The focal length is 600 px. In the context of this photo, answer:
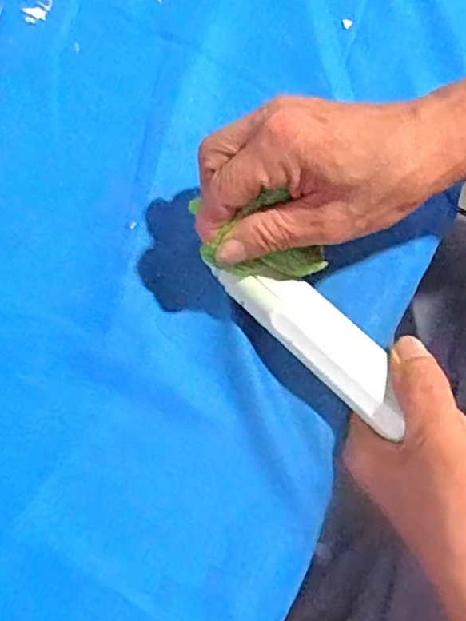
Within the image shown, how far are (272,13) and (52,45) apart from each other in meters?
0.153

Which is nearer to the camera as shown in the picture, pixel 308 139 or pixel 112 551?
pixel 308 139

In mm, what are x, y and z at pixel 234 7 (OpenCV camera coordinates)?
(1, -212, 401)

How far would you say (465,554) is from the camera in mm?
266

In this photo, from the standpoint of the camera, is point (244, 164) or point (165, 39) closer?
point (244, 164)

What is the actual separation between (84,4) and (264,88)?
0.480 feet

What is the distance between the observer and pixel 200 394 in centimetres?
33.0

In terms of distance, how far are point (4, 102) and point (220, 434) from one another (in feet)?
0.836

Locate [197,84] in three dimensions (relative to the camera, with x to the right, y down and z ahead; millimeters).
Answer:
(-23, -149, 383)

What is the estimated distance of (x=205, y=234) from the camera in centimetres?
29.8

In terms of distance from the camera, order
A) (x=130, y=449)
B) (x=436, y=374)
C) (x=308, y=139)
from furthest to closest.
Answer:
1. (x=130, y=449)
2. (x=436, y=374)
3. (x=308, y=139)

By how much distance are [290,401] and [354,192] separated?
0.121 metres

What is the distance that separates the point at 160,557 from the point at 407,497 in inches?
4.92

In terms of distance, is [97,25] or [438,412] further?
[97,25]

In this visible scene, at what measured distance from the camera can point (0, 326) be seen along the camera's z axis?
34.8 centimetres

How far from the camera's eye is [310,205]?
279mm

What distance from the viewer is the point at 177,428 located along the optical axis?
0.327 metres

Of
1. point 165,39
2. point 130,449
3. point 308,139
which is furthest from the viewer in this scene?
point 165,39

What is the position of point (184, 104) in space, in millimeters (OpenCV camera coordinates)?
(-32, -134, 379)

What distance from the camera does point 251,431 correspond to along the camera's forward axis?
32.4 centimetres

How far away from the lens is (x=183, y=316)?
341 millimetres

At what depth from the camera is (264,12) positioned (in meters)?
0.398

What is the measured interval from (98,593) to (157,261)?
170mm
